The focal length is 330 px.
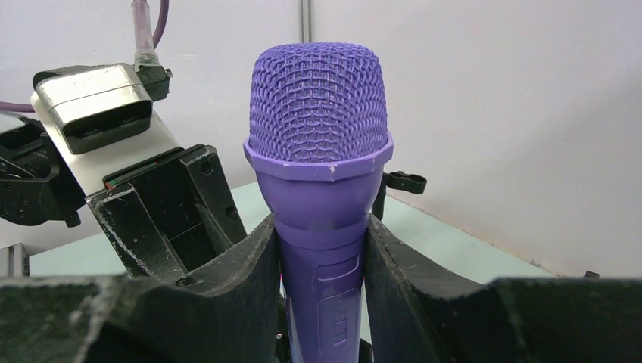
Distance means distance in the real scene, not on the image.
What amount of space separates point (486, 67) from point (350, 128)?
1.952 ft

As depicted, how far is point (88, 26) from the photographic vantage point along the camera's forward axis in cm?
59.9

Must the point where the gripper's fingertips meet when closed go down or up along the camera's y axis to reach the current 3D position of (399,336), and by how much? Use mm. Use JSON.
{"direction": "down", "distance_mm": 17}

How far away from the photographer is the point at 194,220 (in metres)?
0.202

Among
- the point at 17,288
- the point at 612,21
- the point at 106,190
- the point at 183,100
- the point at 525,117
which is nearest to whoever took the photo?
the point at 17,288

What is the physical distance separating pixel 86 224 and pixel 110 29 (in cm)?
41.1

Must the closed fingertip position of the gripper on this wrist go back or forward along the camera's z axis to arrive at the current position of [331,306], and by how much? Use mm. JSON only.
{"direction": "back", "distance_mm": 28}

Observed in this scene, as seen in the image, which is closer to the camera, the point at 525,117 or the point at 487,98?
the point at 525,117

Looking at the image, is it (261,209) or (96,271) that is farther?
(261,209)

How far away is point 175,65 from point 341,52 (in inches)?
29.43

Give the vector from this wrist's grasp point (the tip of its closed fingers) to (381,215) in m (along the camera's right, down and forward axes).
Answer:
(0.092, 0.035, 0.363)

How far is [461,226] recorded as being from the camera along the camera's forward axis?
0.709 meters

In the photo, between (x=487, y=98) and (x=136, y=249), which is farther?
(x=487, y=98)

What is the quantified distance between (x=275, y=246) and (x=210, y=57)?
76.2 centimetres

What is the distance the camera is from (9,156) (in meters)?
0.246

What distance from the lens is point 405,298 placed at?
67mm

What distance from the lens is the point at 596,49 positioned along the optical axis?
0.458 metres

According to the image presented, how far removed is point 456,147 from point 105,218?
0.635m

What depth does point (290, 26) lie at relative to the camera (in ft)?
2.842

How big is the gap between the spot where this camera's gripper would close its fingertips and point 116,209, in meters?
0.111

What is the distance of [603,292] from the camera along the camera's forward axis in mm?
33

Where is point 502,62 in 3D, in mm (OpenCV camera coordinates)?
(307, -207, 554)

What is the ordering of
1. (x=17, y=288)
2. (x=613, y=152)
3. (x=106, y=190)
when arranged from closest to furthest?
(x=17, y=288) → (x=106, y=190) → (x=613, y=152)

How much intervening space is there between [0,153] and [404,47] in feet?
2.178

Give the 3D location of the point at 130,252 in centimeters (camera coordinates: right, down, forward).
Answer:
(-10.5, 3.8, 17.6)

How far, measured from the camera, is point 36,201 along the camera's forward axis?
24.5 cm

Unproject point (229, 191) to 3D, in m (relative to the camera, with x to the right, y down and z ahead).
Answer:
(-0.060, 0.006, 0.208)
